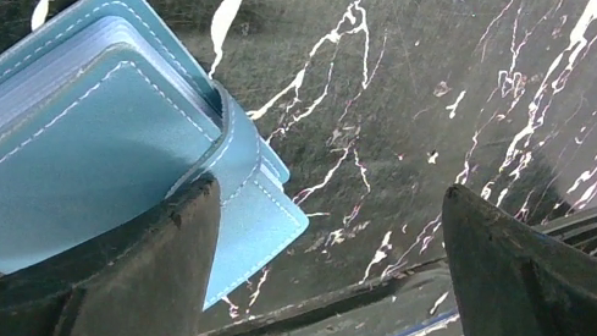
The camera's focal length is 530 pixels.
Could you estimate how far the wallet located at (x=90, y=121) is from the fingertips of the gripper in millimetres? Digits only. 65
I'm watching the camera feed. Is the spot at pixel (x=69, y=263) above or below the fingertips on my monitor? below
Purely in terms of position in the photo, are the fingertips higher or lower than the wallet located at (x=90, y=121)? lower
